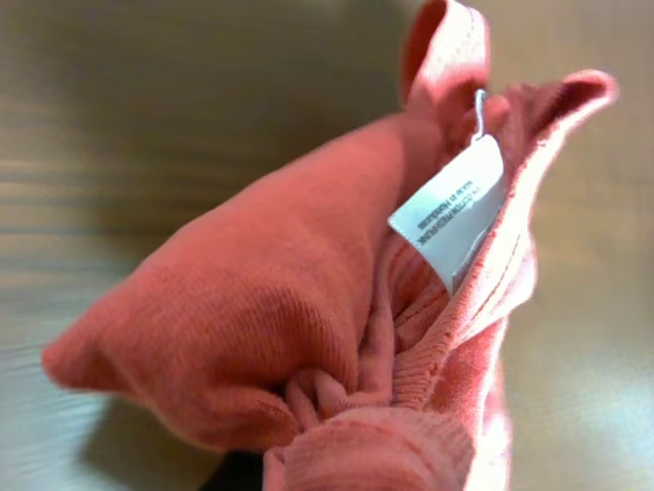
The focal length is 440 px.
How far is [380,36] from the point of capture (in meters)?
0.211

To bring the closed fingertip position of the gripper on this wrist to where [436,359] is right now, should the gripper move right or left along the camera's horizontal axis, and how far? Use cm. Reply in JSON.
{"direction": "right", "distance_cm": 3.4}

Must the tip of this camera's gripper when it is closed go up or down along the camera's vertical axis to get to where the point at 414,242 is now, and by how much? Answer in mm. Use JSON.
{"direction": "up", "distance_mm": 35}

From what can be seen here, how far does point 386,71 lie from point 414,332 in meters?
0.134

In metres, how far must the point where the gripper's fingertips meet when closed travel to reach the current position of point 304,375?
0.011

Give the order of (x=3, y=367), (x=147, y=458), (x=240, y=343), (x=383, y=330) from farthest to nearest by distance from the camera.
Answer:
(x=147, y=458), (x=3, y=367), (x=383, y=330), (x=240, y=343)

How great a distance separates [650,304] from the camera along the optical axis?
30.0cm

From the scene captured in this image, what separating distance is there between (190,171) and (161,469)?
0.131 metres

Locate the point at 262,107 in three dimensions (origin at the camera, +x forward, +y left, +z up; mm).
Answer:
(194, 28, 61)

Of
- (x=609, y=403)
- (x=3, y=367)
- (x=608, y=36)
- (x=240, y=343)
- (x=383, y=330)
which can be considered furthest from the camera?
(x=609, y=403)

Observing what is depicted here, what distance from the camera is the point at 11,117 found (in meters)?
0.161

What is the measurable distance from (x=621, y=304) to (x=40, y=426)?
33.1 centimetres

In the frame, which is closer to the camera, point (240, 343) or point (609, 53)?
point (240, 343)

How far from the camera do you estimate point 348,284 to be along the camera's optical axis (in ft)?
0.391

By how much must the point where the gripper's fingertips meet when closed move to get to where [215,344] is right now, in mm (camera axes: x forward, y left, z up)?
(3, 23, 12)

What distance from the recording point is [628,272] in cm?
28.9

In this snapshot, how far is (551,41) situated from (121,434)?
0.968 ft

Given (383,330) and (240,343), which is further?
(383,330)

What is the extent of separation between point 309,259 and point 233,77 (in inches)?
4.39

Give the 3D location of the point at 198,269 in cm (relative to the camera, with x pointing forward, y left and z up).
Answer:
(10.3, 3.0, -0.6)

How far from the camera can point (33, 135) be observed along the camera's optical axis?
164 millimetres

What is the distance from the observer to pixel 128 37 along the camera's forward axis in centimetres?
17.2

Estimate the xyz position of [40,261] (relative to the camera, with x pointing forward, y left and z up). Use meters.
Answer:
(0.169, 0.111, -0.006)

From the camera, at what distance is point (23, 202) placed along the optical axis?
6.49 inches

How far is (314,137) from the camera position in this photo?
0.203m

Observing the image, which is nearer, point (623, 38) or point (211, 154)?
point (211, 154)

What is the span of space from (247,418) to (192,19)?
6.25 inches
